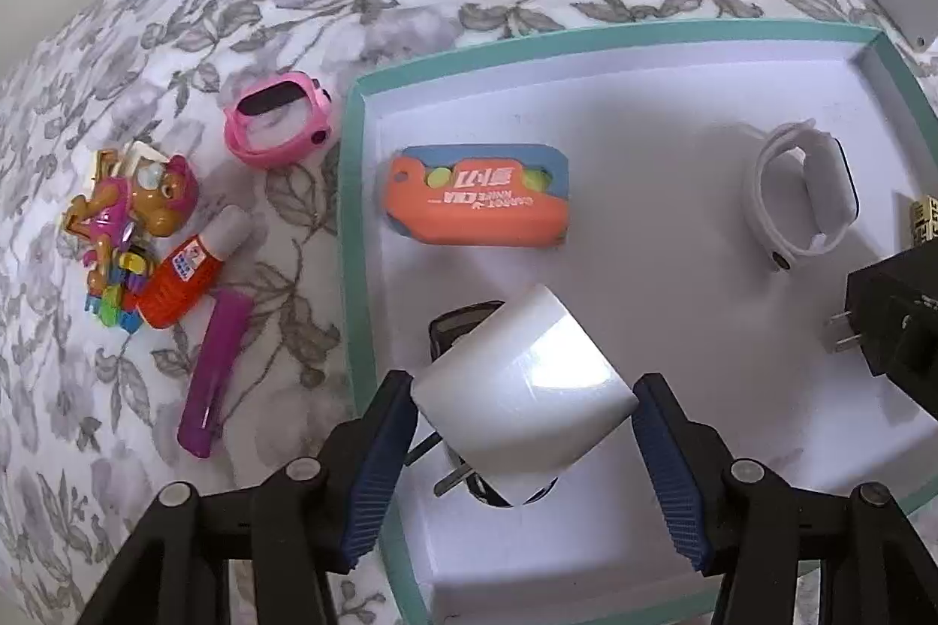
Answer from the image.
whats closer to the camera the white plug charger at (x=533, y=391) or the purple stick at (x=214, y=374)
The white plug charger is the nearer one.

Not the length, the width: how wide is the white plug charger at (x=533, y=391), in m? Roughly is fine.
I'd say 0.04 m.

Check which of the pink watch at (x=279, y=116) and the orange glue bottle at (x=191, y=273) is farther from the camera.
My answer is the pink watch.

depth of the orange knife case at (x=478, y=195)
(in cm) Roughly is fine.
17 cm, roughly.

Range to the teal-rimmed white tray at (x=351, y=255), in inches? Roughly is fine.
It's roughly 6 in from the lens.

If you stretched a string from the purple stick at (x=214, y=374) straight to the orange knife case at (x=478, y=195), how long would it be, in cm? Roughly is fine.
Around 14 cm, point to point.

